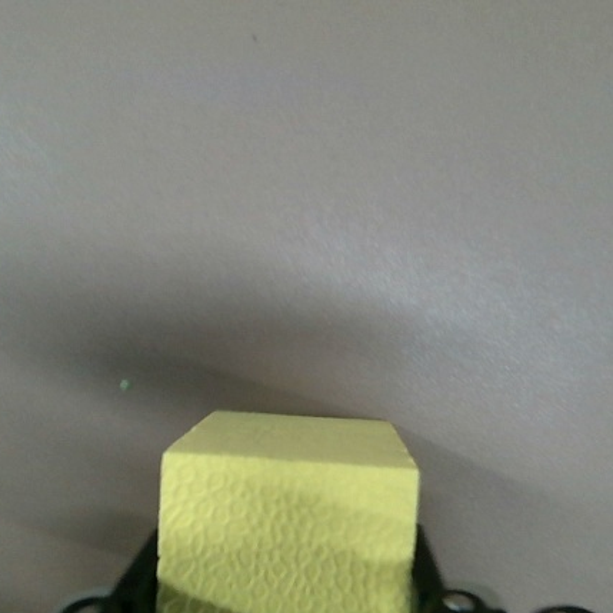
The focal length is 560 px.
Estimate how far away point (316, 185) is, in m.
0.184
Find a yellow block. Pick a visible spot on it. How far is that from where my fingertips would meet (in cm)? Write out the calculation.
Where the fingertips would meet: pixel (288, 546), depth: about 16.4 cm
Yellow block: pixel (287, 513), depth: about 12.2 cm
Ahead = object depth - fingertip depth = 12.2 - 16.4 = -4.2 cm
Right of the fingertips: about 0.3 cm
Down from the fingertips: about -2.2 cm
Straight-line distance = sqrt(ahead^2 + right^2 + down^2) = sqrt((-4.2)^2 + 0.3^2 + (-2.2)^2) = 4.8 cm
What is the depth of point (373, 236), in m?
0.184
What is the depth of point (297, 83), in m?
0.182
